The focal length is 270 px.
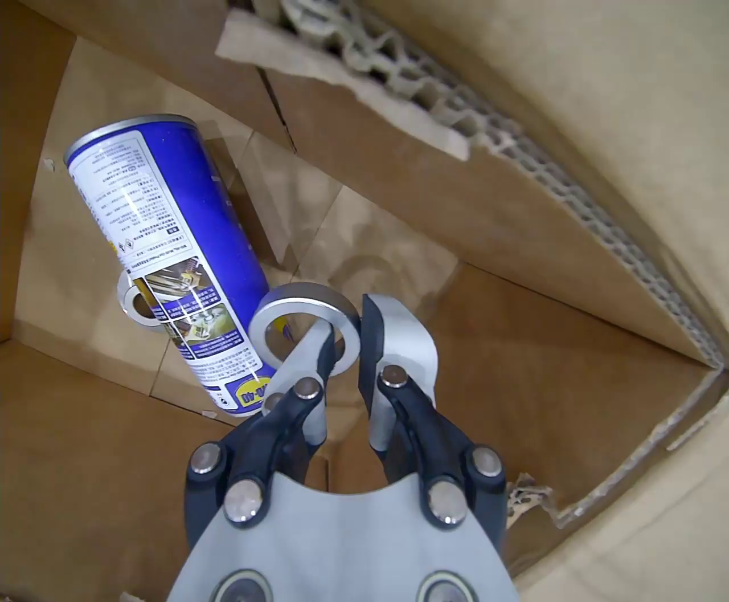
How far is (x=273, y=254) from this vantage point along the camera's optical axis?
7.79 inches

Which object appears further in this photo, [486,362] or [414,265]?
[414,265]

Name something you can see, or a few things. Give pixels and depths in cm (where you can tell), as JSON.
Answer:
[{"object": "box", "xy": [540, 142]}, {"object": "spray can", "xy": [170, 239], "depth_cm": 12.7}, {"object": "metal ring", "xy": [300, 295]}]

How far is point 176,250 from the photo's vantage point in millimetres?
129

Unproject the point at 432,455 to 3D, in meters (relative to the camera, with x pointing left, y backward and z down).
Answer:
(-0.019, -0.067, 0.036)

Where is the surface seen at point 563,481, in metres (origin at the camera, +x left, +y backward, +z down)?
(-0.081, -0.101, 0.067)

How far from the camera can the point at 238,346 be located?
0.501 feet

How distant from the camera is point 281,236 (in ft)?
0.64

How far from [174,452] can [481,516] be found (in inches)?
8.98

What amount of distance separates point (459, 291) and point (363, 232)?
3.38 inches

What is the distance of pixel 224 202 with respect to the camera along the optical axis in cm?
14.3

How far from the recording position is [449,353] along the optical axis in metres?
0.19

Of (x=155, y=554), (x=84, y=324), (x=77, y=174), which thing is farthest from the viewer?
(x=84, y=324)

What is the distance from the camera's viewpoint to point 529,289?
0.510ft

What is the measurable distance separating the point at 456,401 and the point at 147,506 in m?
0.20

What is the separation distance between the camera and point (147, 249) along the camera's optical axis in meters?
0.13

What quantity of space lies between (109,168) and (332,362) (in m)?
0.13

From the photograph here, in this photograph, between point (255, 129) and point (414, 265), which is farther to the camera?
point (414, 265)
